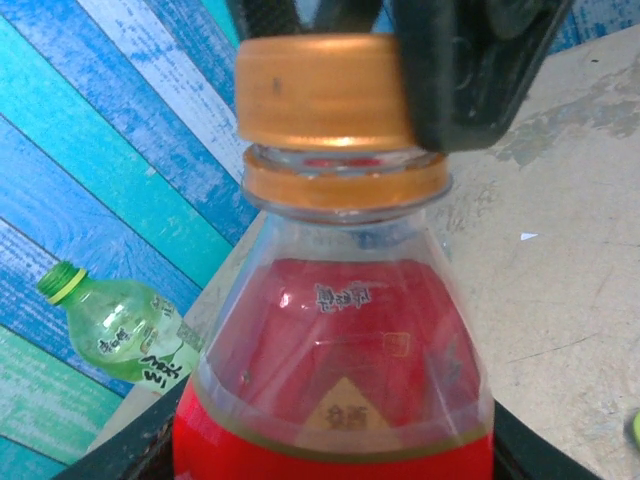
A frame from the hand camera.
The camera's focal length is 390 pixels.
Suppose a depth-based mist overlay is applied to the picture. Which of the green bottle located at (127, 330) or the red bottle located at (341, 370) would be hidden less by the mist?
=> the red bottle
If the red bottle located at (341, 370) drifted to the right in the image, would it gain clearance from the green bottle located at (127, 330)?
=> yes
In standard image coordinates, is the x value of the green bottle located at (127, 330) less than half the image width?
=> yes
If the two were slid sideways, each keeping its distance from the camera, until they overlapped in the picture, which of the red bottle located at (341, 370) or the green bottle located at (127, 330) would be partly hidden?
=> the green bottle
